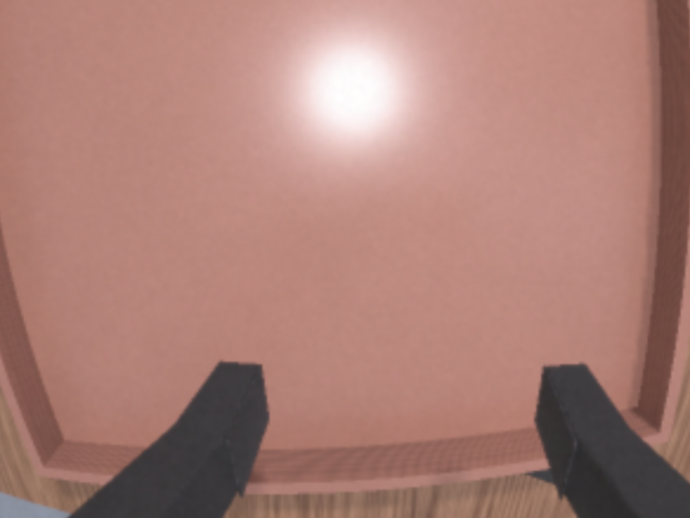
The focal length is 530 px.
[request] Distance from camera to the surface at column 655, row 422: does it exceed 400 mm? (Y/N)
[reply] N
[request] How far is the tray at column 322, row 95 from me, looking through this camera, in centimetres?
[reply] 16.4 cm from the camera.
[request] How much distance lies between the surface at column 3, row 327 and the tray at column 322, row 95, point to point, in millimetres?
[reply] 152 mm or so.
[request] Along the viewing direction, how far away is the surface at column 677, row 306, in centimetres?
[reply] Looks like 16.4 cm.
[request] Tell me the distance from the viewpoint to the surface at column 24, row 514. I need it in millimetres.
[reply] 1166 mm.
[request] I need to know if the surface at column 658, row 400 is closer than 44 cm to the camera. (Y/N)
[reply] Y
